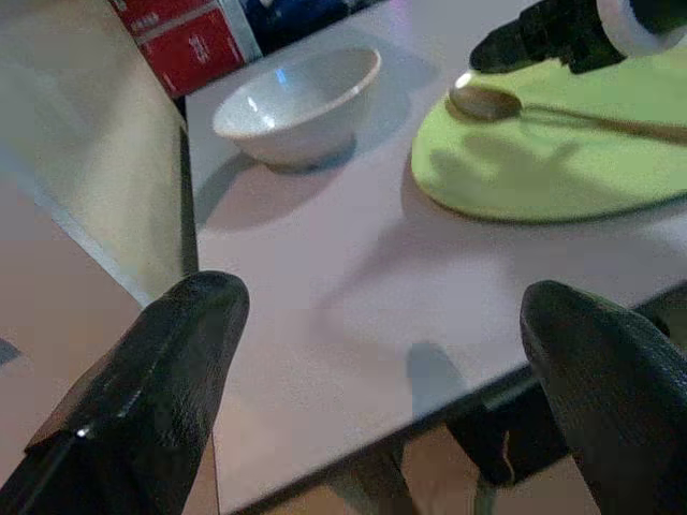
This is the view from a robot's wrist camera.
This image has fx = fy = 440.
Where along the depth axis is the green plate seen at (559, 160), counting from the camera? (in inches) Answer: I'd say 10.8 inches.
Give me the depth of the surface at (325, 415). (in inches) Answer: 8.1 inches.
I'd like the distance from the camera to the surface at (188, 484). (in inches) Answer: 2.9 inches or so.
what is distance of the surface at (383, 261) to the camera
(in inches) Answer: Approximately 10.6 inches.
